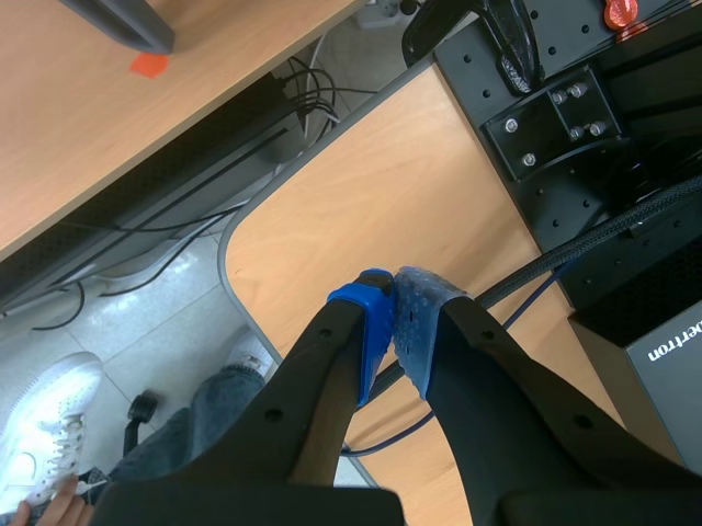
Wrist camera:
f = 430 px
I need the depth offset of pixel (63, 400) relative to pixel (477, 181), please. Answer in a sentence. The additional distance from the camera to pixel (63, 400), beyond pixel (477, 181), is 23.5 centimeters.
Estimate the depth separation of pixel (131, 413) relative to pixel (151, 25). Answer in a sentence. Behind pixel (151, 25), at a greater camera distance, sits pixel (131, 413), by 78.3 centimeters.
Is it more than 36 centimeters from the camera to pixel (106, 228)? Yes.
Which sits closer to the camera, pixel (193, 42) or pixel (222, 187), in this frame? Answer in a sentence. Of pixel (193, 42) and pixel (222, 187), the shallower in depth is pixel (193, 42).
